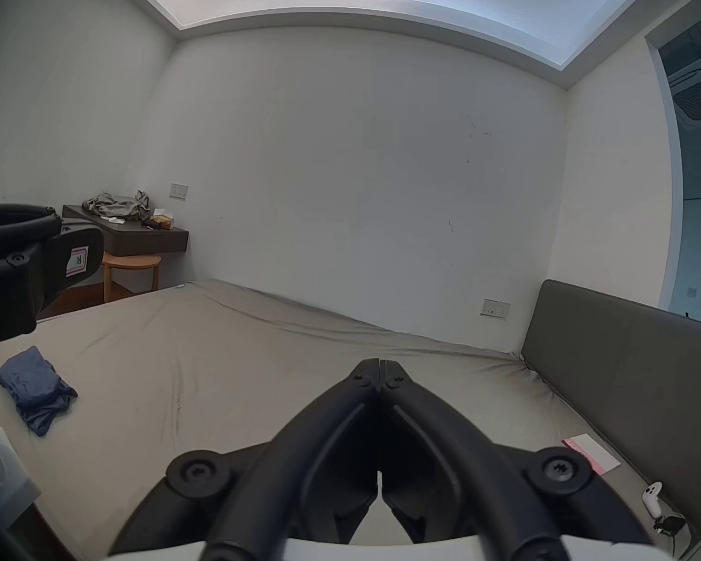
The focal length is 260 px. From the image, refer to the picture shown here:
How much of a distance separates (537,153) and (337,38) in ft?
4.928

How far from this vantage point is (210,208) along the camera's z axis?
4.985 feet

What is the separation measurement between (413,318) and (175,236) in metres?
1.563

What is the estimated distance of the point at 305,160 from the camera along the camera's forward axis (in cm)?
138.6

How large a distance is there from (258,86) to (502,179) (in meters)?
1.660

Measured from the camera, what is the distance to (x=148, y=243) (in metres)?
1.232

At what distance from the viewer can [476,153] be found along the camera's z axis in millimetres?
1243

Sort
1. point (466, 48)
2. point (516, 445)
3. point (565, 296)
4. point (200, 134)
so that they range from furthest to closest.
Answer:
point (200, 134) → point (466, 48) → point (565, 296) → point (516, 445)

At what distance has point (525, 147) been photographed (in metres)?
1.183

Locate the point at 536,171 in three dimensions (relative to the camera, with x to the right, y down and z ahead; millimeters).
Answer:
(1101, -629, 1196)

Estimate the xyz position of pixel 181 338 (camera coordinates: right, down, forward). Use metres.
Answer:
(-0.610, 0.218, 0.816)

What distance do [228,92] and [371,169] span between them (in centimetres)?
119.1

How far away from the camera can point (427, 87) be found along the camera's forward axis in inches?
47.79

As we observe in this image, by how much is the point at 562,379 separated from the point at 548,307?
426 mm

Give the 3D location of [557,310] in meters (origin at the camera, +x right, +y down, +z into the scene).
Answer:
(1.050, 0.186, 1.059)

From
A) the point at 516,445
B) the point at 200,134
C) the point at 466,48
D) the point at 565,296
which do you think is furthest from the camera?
the point at 200,134

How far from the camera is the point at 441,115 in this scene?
1.235 m

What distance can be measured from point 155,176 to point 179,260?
710mm

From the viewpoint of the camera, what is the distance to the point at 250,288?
1556 millimetres

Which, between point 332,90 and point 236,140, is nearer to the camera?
point 332,90

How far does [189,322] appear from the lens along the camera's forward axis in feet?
3.089

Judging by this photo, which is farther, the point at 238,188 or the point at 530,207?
the point at 238,188

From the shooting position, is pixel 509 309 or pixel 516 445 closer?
pixel 516 445
